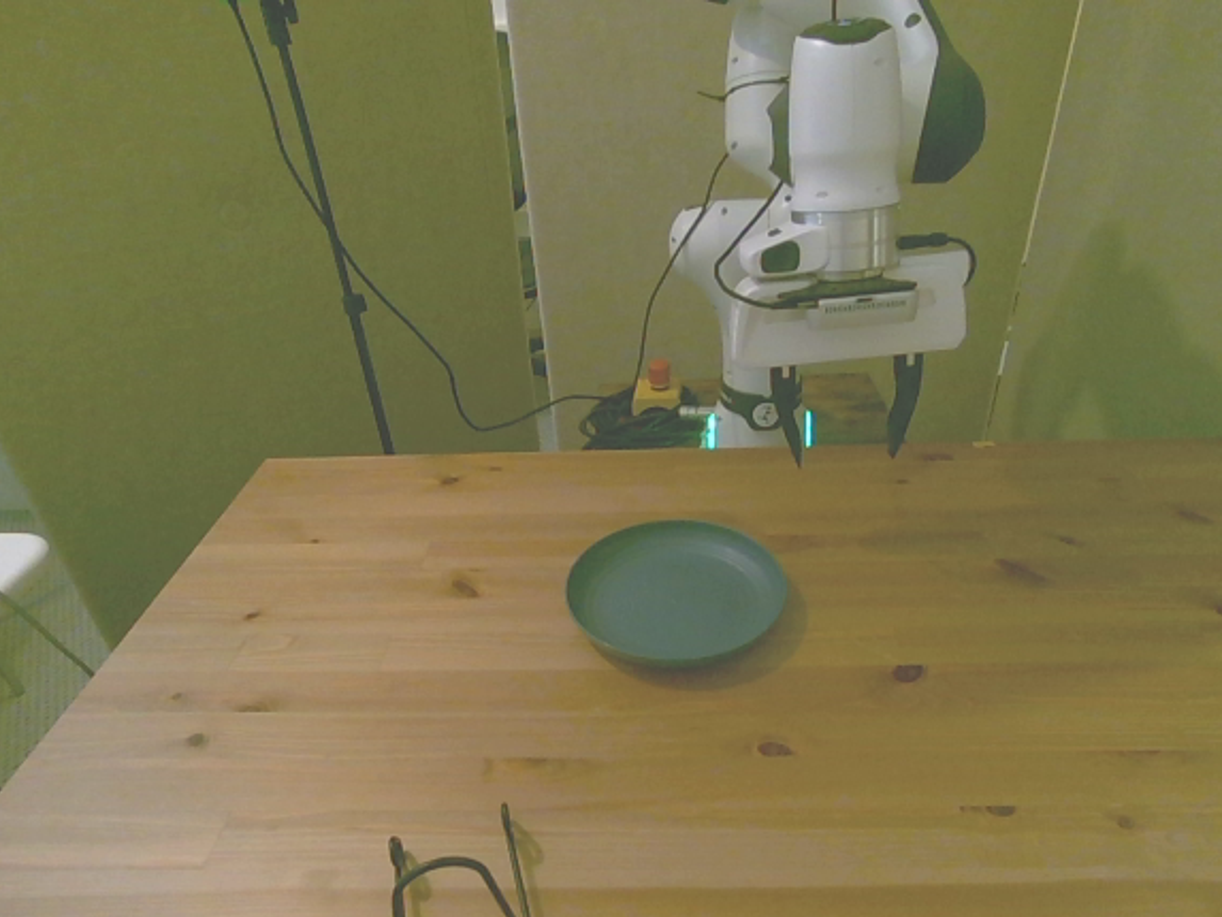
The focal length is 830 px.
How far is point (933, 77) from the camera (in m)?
0.673
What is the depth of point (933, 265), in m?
0.671
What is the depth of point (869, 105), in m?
0.597
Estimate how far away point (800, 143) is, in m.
0.629
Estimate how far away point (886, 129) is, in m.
0.607
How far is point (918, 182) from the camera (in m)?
0.722
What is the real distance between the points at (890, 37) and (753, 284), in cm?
19.6
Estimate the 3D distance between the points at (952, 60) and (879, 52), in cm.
13.2
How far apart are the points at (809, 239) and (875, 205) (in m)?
0.054
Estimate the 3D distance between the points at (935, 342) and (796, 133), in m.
0.206
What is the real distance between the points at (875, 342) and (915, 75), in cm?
21.6
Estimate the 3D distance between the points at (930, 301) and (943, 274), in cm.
2.4
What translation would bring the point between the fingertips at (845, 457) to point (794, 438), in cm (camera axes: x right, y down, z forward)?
-5.1, -1.6, -1.9
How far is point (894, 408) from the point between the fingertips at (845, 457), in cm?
6.3
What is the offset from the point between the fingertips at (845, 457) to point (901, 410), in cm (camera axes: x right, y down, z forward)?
4.1, -3.9, -3.2
